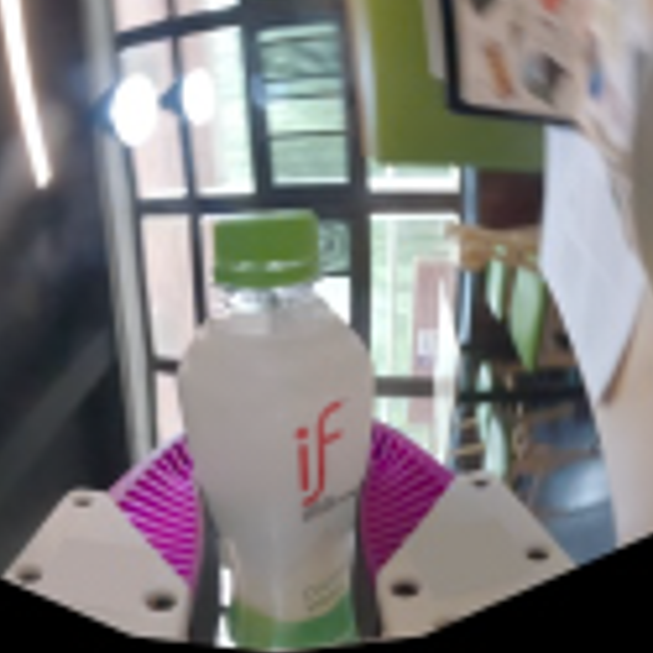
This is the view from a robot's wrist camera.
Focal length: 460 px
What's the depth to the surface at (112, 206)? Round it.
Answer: The camera is 3.1m from the surface at (112, 206).
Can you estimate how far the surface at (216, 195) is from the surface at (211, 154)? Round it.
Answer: I get 0.3m.
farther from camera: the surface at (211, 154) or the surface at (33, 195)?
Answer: My answer is the surface at (211, 154).
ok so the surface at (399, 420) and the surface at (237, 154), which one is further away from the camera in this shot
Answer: The surface at (399, 420) is further away.
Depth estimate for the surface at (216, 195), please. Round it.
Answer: Estimated at 3.2m.
